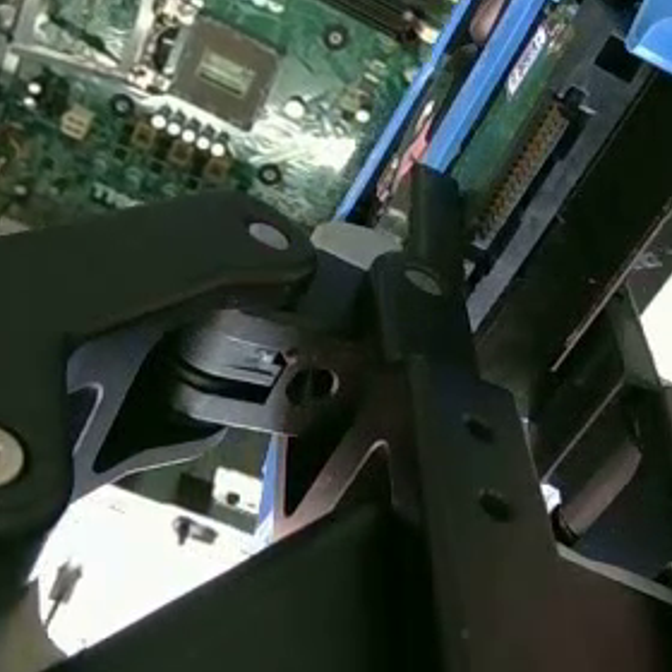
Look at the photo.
Question: The processor chip at pixel (226, 68): how wide in millimetres?
Answer: 43 mm

Question: Can you tell how far the processor chip at pixel (226, 68) is from the camera in millimetres?
Answer: 432 mm

